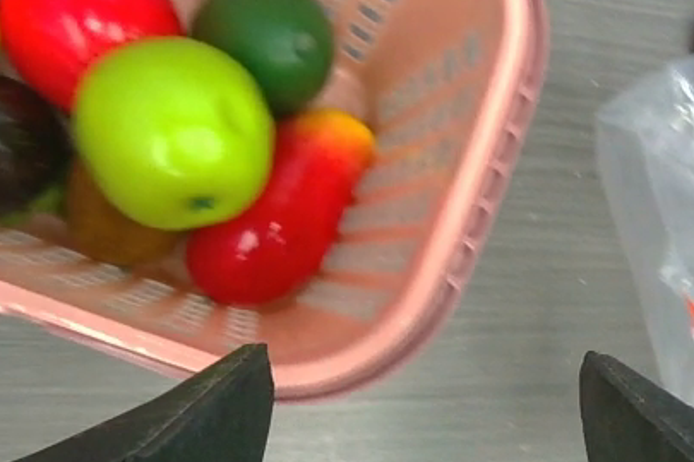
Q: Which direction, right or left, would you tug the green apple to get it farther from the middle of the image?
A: Left
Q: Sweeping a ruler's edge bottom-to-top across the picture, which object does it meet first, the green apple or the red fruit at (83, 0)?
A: The green apple
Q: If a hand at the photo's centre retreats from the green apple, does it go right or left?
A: Right
